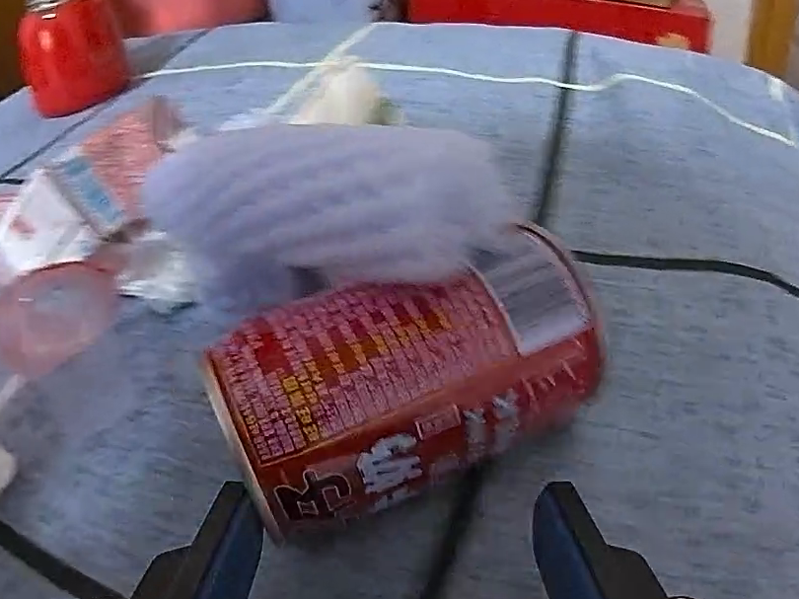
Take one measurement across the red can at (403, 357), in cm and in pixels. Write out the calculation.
True size ~ 4.4 cm
Edges: (379, 284), (444, 478)
Size in the image = sqrt((444 - 379)**2 + (478 - 284)**2) = 205 px
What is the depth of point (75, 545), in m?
0.139
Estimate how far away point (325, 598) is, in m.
0.128
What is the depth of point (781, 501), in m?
0.130
